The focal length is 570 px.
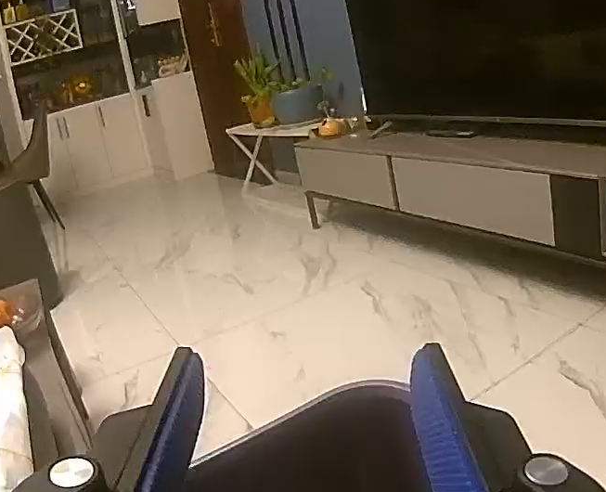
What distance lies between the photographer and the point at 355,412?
31.4 cm

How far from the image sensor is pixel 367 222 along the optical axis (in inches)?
96.03

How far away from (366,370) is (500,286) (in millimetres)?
522

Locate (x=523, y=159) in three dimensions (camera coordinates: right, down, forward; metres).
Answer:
(0.584, -0.227, 1.429)

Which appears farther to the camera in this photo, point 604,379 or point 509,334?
point 509,334

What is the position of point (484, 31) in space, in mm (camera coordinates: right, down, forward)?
(566, -665, 1635)

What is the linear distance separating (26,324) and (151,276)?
5.233ft

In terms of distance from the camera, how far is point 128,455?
0.284 ft

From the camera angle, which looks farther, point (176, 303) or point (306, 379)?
point (176, 303)

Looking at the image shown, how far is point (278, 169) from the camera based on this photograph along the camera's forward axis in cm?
344.8

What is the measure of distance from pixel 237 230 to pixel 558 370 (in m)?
1.895

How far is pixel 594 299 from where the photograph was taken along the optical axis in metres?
1.394

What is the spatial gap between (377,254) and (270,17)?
1.762 metres

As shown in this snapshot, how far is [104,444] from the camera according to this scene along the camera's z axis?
0.089m

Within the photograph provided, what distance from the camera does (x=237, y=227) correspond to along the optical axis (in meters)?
2.841

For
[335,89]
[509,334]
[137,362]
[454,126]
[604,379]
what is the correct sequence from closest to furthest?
[604,379], [509,334], [137,362], [454,126], [335,89]

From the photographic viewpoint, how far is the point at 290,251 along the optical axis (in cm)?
231.4
